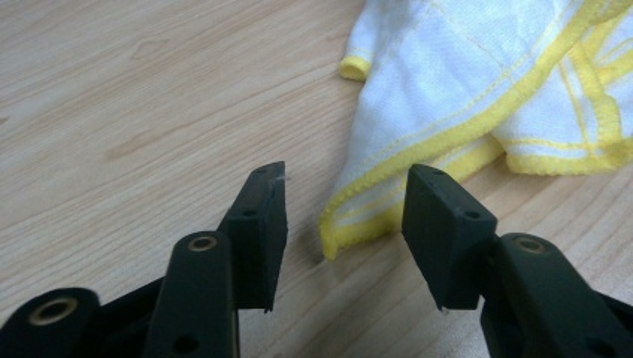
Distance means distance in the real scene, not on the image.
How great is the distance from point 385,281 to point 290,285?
0.105ft

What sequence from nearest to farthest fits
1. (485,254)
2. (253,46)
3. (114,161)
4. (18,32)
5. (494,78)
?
1. (485,254)
2. (494,78)
3. (114,161)
4. (253,46)
5. (18,32)

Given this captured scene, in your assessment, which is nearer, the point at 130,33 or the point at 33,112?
the point at 33,112

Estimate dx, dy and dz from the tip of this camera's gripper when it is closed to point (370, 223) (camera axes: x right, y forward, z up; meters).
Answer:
(0.009, 0.000, -0.008)

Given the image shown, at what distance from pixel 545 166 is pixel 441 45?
2.12 inches

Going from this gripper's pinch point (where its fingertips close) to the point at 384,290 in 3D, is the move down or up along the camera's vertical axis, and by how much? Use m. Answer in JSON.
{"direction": "down", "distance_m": 0.029}

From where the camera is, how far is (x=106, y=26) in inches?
7.31

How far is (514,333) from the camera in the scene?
0.203ft

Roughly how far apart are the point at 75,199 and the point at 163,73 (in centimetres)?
7.2

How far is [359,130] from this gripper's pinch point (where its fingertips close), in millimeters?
26

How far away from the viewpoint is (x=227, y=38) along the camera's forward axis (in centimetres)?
17.3

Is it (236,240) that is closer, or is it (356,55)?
(236,240)

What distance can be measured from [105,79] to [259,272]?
0.15 metres

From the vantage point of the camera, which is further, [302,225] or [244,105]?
[244,105]

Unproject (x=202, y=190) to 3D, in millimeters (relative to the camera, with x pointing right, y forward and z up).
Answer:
(-46, 129, -4)

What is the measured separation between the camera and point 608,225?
11.1 cm

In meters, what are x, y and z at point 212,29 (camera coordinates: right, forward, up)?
(-0.057, 0.178, 0.083)

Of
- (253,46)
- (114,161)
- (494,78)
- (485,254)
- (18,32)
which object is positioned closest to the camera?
(485,254)

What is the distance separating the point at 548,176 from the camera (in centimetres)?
12.1

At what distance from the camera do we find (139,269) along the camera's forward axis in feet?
0.38

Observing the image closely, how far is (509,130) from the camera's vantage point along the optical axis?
11.2cm

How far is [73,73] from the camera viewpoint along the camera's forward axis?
0.17 metres

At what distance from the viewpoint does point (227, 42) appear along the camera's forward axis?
0.562 feet

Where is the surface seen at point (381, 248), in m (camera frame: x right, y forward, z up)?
(0.023, 0.113, -0.024)

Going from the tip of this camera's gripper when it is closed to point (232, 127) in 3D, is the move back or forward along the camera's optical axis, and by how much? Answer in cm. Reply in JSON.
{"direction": "forward", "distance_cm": 3.0}

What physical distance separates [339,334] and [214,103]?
112mm

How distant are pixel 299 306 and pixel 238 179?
5.5 cm
